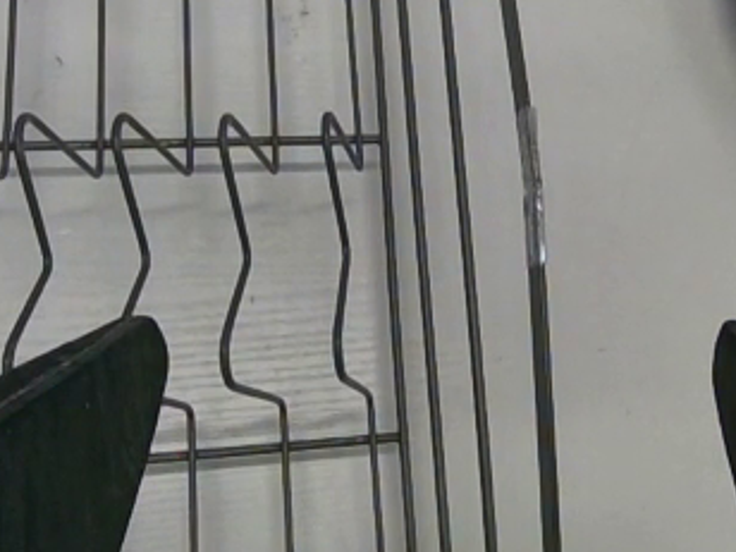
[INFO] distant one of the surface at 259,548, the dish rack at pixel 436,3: the dish rack at pixel 436,3
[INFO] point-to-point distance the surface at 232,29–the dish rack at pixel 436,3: 84 mm
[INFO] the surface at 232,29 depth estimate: 372 mm
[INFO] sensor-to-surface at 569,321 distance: 362 mm
